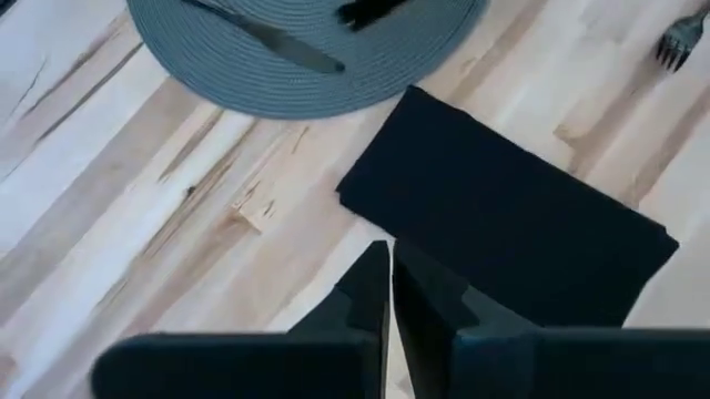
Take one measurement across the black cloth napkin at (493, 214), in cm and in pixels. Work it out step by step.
Real size ~ 23.5 cm
Opposite edges: (371, 144), (636, 296)
Size in the image = sqrt((636 - 371)**2 + (296 - 144)**2) = 305 px
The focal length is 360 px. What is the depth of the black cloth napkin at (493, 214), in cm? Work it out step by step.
Depth = focal length * real size / size in the image = 360 * 23.5 / 305 = 27.7 cm
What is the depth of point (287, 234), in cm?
30.7
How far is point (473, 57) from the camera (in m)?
0.32
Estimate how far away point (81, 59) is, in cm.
34.9
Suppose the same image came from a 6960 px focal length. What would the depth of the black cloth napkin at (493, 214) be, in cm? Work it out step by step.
Depth = focal length * real size / size in the image = 6960 * 23.5 / 305 = 536.3 cm
